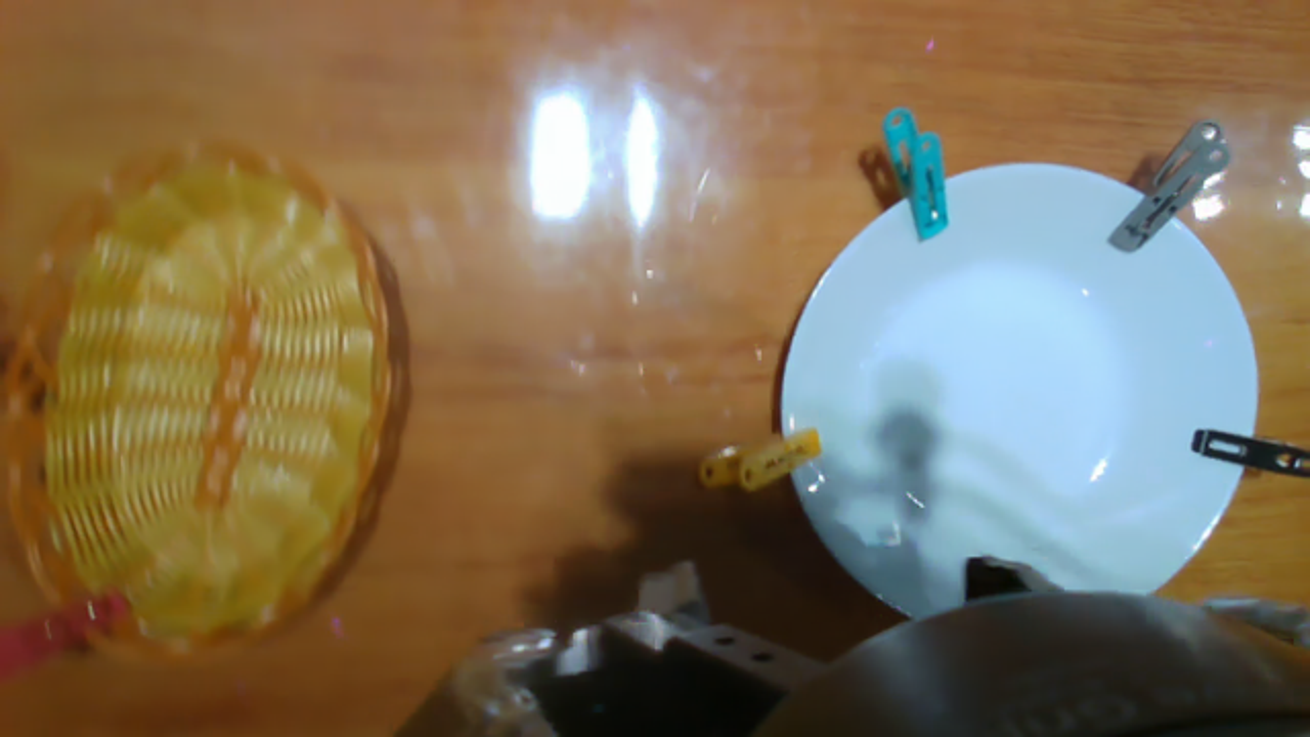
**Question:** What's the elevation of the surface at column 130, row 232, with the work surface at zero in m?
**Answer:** 0.019

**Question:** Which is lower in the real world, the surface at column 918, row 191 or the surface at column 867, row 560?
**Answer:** surface at column 867, row 560

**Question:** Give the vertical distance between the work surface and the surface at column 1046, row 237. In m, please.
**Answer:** 0.019

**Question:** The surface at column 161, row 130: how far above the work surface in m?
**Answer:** 0.000

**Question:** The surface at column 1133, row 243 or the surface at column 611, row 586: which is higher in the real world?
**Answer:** surface at column 1133, row 243

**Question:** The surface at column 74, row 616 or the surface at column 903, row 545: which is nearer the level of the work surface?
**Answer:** surface at column 903, row 545

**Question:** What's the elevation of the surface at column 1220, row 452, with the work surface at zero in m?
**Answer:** 0.030

